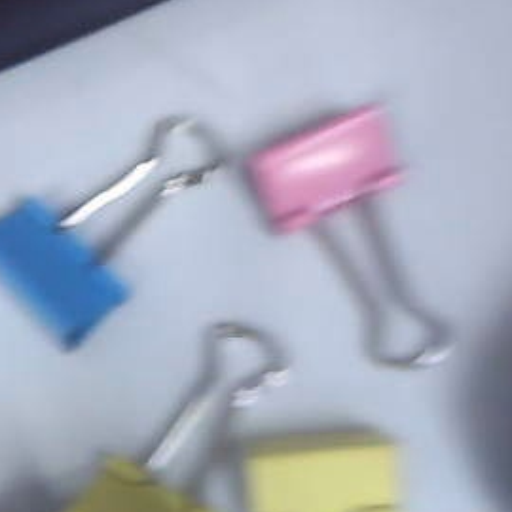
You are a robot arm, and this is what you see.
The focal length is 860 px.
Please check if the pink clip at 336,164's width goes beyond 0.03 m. No.
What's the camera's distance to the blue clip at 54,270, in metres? 0.155 m.
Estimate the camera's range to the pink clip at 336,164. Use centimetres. 16.0 cm.
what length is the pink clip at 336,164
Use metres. 0.027 m.
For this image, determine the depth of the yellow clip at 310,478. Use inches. 5.9 in.
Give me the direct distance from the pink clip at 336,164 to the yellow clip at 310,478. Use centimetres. 5.8 cm.
